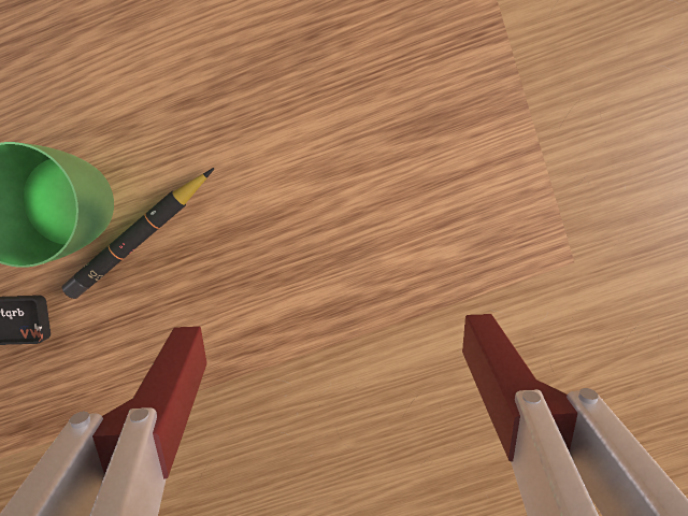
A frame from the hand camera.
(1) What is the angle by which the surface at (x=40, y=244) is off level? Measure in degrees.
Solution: 80 degrees.
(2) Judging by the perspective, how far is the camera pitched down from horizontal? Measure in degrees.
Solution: 81 degrees.
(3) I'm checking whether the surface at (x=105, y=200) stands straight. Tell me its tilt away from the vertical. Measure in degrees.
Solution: 9 degrees.
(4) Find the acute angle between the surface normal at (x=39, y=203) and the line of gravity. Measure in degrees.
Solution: 0 degrees.
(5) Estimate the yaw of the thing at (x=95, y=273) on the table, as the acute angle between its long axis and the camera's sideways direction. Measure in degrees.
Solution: 39 degrees.
